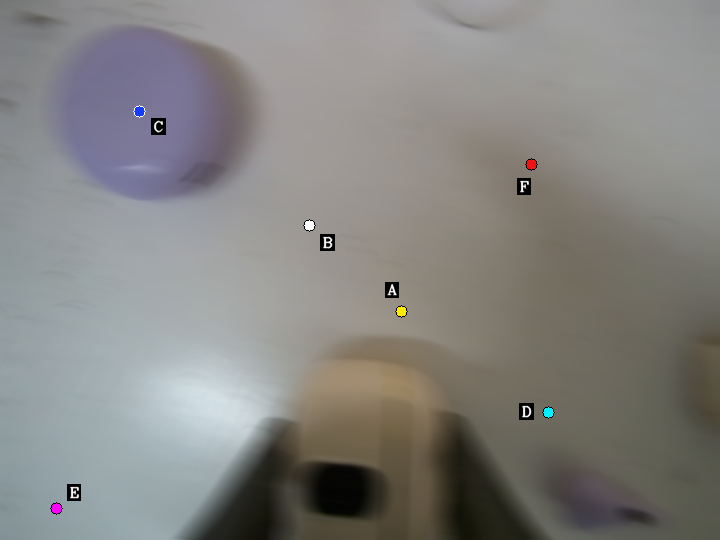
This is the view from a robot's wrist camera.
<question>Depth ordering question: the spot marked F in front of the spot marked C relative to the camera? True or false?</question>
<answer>False.</answer>
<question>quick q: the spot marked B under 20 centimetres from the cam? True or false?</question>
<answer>True.</answer>
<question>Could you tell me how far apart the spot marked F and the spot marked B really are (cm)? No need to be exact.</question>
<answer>Around 8 centimetres.</answer>
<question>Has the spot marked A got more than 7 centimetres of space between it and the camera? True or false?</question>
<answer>True.</answer>
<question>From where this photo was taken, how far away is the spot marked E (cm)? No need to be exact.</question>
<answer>Around 9 centimetres.</answer>
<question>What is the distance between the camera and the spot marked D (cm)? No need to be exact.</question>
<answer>Around 10 centimetres.</answer>
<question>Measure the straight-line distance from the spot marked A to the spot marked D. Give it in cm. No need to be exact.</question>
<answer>Around 6 centimetres.</answer>
